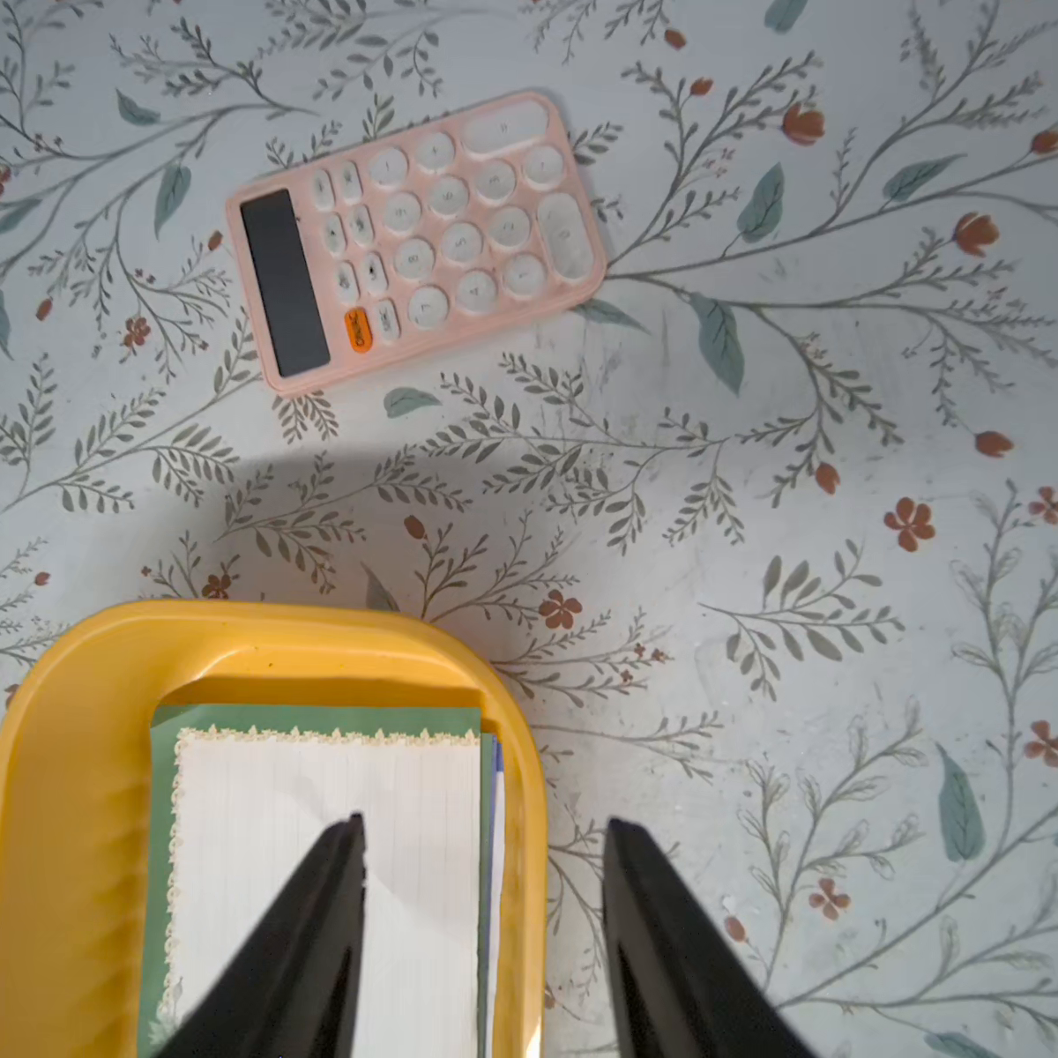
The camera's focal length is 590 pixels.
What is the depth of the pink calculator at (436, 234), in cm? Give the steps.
Actual size ≈ 14.0 cm
Opposite edges: (246, 297), (583, 187)
Size in the image = √((583 - 246)² + (297 - 187)²) = 354 px
Depth = focal length · actual size / size in the image = 590 · 14.0 / 354 = 23.3 cm
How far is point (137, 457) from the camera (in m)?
0.25
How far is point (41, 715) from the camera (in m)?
0.18
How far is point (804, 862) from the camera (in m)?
0.21
